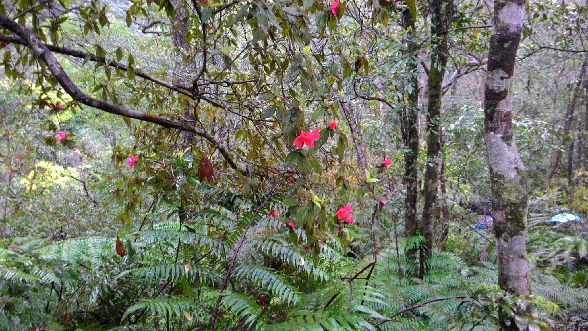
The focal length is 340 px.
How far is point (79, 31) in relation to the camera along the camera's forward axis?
21.4ft

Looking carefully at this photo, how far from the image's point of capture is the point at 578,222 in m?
5.98

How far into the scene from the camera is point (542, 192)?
9297 mm

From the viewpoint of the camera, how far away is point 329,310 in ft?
4.92

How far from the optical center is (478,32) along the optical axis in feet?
12.0

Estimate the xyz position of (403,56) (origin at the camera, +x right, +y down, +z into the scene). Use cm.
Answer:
(101, -100, 312)

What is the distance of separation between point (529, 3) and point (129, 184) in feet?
12.9

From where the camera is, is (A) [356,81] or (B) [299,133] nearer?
(B) [299,133]

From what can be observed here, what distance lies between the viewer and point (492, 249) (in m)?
4.71

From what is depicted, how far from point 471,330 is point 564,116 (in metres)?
10.3

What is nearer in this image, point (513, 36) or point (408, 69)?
point (513, 36)

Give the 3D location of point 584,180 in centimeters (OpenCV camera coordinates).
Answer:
(692, 37, 805)

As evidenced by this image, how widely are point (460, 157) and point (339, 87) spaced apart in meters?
4.76

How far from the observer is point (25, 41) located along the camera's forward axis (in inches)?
57.5

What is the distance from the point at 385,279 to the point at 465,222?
248cm

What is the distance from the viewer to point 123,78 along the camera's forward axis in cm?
190

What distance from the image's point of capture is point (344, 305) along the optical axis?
1529 millimetres

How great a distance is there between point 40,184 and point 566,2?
9.82 m

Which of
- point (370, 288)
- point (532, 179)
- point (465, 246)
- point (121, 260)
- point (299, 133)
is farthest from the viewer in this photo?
point (532, 179)

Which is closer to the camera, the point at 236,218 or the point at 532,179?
the point at 236,218

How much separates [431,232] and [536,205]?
5.39 m

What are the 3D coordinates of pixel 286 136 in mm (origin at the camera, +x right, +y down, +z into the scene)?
(-27, -107, 1249)

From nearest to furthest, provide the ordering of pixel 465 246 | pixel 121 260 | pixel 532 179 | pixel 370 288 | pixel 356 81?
pixel 370 288, pixel 121 260, pixel 356 81, pixel 465 246, pixel 532 179
